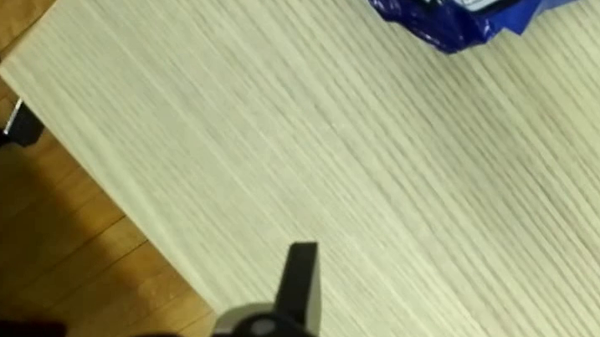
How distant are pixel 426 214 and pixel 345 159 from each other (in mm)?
40

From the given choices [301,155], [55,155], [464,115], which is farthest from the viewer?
[55,155]

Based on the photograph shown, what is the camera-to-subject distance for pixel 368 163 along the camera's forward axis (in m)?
0.245

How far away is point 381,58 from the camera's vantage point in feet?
0.765

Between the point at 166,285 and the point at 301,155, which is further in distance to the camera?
the point at 166,285

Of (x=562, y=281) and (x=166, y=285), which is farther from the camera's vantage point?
(x=166, y=285)

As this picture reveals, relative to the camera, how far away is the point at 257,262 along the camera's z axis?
27.0 cm

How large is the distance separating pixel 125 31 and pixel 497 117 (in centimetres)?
15.2

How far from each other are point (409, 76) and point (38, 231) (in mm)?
1127

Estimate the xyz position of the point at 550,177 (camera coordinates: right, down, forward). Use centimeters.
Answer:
(9.6, 0.3, 22.6)

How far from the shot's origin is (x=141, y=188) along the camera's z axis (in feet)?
0.905

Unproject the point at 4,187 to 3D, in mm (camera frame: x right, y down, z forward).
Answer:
(-544, 38, 1207)

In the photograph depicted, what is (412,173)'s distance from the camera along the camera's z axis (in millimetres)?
241

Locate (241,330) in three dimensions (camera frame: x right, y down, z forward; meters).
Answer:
(-0.011, 0.030, 0.113)

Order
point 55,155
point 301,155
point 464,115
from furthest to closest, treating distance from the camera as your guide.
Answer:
1. point 55,155
2. point 301,155
3. point 464,115

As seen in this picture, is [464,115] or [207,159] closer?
[464,115]

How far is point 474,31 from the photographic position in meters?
0.180

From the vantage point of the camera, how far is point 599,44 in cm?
21.0

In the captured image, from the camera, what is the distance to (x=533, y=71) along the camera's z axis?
0.219 meters

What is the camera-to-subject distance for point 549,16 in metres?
0.213

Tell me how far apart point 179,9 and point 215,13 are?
0.015 metres

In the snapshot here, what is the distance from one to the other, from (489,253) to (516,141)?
48mm

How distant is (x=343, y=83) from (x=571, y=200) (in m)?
0.100
